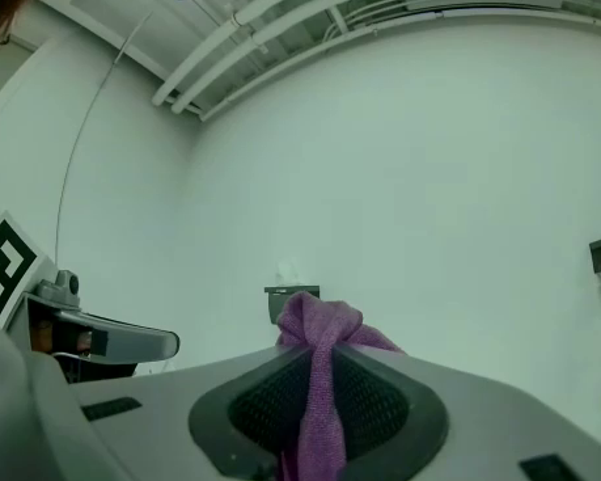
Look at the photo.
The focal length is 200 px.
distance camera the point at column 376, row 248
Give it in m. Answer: approx. 0.62 m
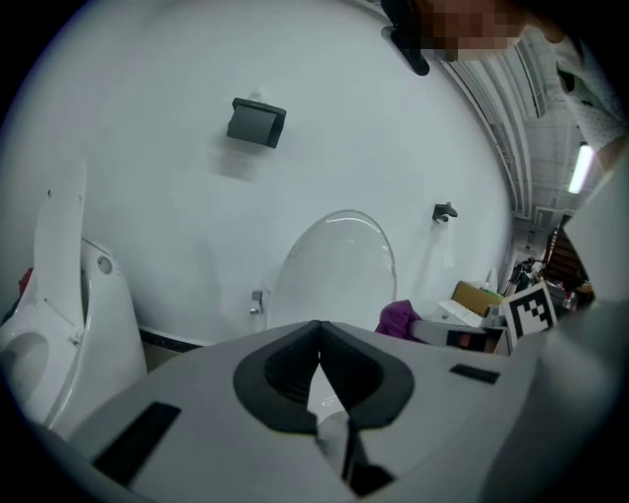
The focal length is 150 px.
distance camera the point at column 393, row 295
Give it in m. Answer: approx. 0.40 m
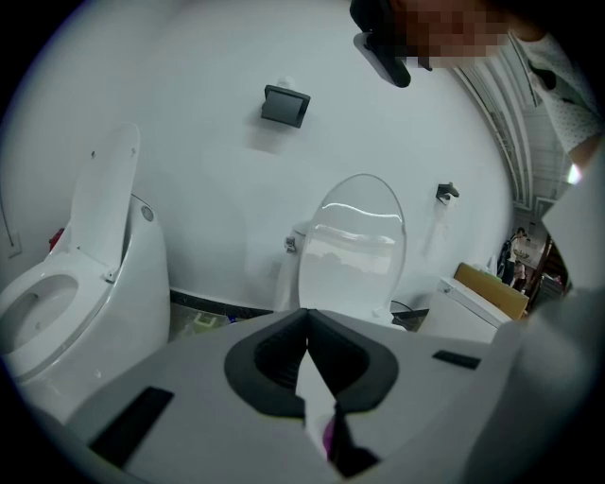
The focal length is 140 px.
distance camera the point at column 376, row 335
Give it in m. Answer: approx. 0.07 m
